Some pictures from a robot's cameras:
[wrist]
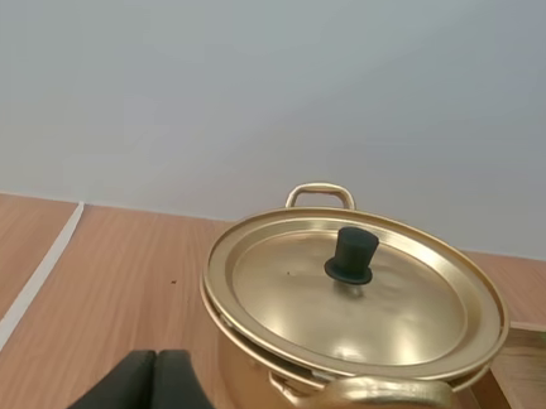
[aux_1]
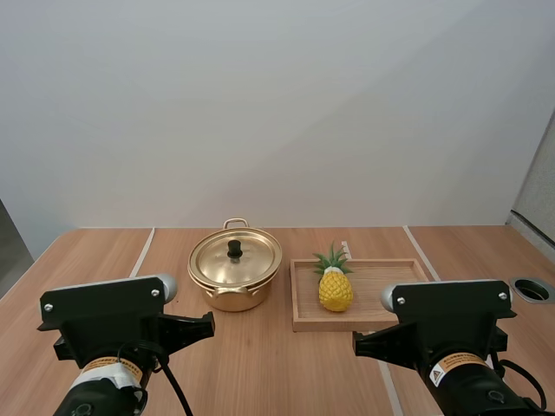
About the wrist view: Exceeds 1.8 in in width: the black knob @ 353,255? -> no
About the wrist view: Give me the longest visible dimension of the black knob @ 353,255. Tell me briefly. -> I'd put the black knob @ 353,255 at 1.3 in.
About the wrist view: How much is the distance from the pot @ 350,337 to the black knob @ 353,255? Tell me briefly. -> Around 2.0 in, point to point.
